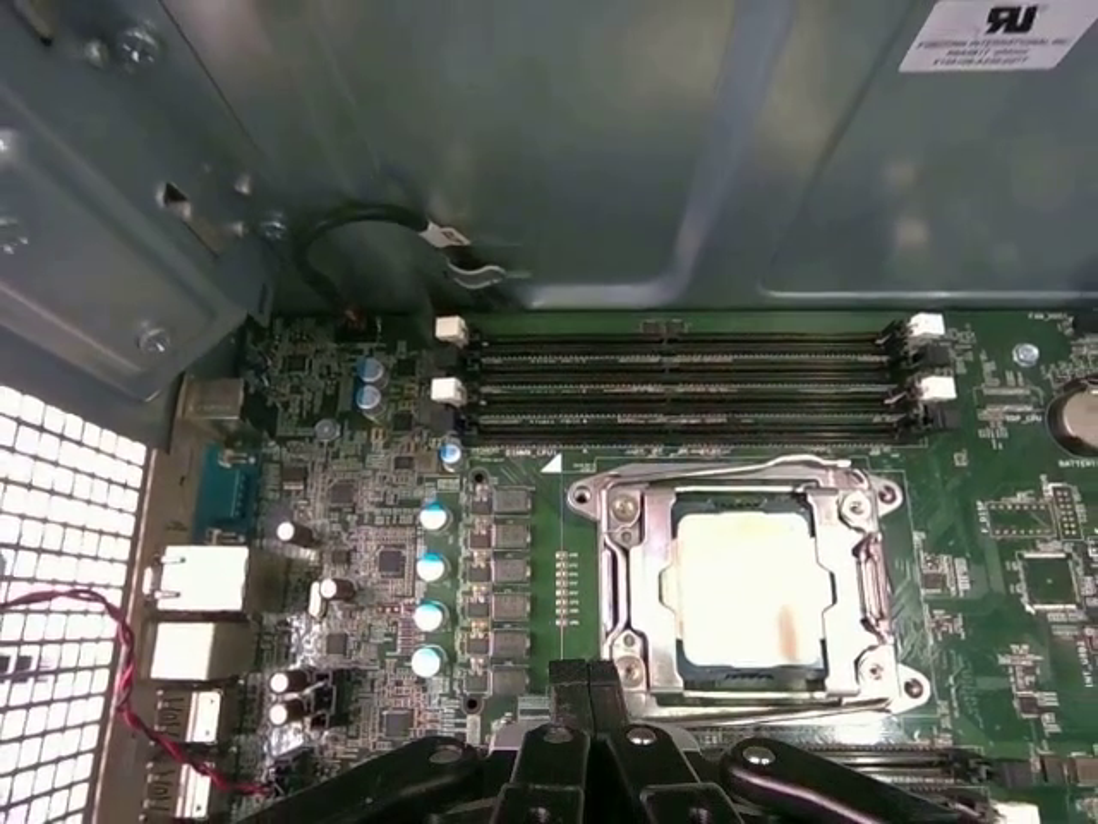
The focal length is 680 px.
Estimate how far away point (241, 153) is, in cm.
15.3
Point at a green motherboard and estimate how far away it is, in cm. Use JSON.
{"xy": [517, 447], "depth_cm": 21.6}
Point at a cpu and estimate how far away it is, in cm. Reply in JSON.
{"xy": [750, 591], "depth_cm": 19.4}
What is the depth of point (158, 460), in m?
0.182
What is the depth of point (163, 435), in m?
0.186
